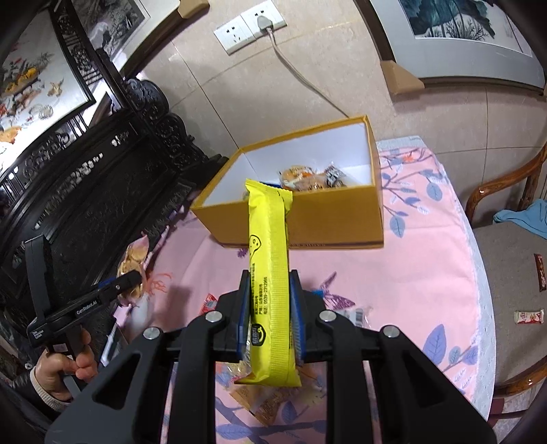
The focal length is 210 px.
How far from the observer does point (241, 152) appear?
20.47 inches

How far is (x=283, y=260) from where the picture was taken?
0.380 ft

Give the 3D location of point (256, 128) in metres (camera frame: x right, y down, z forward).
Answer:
(-0.043, -0.279, 0.569)

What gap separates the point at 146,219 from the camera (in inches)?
21.10

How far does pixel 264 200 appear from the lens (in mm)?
136

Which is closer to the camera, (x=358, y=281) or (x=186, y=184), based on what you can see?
(x=358, y=281)

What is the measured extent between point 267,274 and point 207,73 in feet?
1.954

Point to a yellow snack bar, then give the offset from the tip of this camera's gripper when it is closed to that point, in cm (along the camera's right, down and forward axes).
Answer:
(269,273), offset (-0.2, -1.0, -2.0)

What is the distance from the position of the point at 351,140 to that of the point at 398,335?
41.6cm

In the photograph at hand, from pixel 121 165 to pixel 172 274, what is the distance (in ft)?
1.142

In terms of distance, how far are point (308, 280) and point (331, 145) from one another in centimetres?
28.9

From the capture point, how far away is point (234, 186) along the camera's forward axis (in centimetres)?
49.4

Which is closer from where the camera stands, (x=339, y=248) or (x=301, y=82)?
(x=339, y=248)

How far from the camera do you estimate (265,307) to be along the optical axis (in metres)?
0.100

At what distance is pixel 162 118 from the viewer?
0.508m

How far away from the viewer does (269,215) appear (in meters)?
0.130

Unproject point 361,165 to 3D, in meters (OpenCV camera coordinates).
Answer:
(0.202, -0.132, 0.431)

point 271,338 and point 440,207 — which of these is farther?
point 440,207

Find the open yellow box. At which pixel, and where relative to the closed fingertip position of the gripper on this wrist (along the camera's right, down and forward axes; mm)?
(335,218), offset (83, -43, 141)
